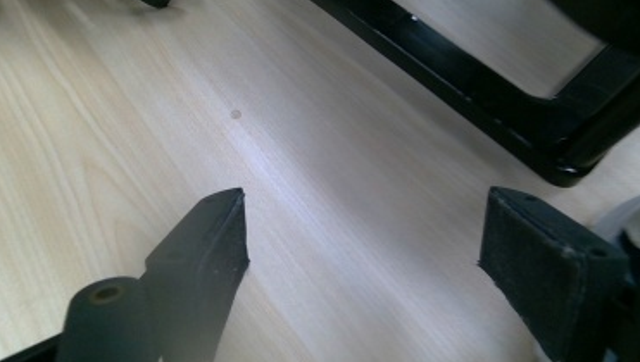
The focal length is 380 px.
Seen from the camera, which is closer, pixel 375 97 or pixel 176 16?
pixel 375 97

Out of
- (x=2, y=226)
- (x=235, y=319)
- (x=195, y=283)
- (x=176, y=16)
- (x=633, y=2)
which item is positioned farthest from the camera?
(x=176, y=16)

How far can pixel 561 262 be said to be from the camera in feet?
0.238

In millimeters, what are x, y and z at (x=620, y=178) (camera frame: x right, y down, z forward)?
(155, -1, 187)

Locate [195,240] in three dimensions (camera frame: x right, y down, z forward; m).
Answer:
(-0.026, 0.012, 0.078)

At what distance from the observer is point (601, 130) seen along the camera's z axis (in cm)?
15.7

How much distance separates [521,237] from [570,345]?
0.024 metres

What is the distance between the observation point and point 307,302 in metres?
0.167

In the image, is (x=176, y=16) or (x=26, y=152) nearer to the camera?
(x=26, y=152)

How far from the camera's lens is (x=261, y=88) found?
220mm

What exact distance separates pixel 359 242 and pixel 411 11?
0.517 feet

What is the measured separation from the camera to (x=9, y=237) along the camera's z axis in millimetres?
185

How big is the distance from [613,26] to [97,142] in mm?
233

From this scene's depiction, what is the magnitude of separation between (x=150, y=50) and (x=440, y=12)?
0.184 meters

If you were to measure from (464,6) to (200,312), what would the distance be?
0.248m

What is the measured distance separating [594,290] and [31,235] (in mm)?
224

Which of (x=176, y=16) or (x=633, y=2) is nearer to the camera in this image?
(x=633, y=2)

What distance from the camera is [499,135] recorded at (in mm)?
196

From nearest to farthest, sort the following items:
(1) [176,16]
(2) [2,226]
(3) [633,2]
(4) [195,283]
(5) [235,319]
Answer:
(4) [195,283] → (3) [633,2] → (5) [235,319] → (2) [2,226] → (1) [176,16]

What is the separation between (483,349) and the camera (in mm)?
154

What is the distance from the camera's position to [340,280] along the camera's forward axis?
0.559 ft

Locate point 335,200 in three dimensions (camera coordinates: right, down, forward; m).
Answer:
(0.008, 0.010, 0.188)

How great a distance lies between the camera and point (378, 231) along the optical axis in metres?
0.180
